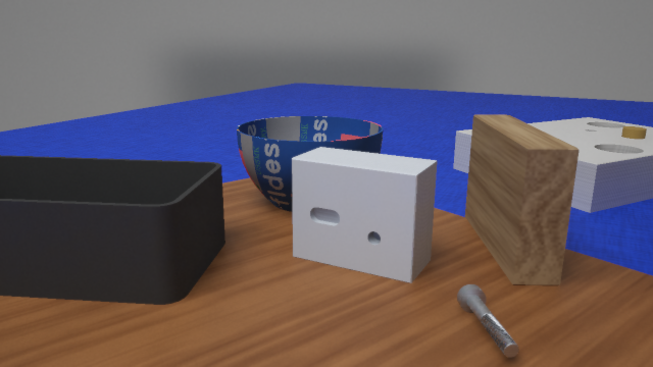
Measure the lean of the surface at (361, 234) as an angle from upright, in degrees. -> 0 deg
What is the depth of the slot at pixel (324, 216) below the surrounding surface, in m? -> 0.004 m
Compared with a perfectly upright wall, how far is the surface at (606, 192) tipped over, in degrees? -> 0 deg
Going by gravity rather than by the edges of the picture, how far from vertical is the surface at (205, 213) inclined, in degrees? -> 0 deg
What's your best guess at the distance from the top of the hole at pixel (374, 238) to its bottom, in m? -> 0.007 m
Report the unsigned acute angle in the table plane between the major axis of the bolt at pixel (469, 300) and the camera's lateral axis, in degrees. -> 84 deg
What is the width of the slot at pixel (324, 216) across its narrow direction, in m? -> 0.008 m
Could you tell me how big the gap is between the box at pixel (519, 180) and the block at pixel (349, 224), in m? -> 0.034 m
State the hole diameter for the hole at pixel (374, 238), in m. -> 0.007 m
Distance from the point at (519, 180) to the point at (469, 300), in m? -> 0.062 m
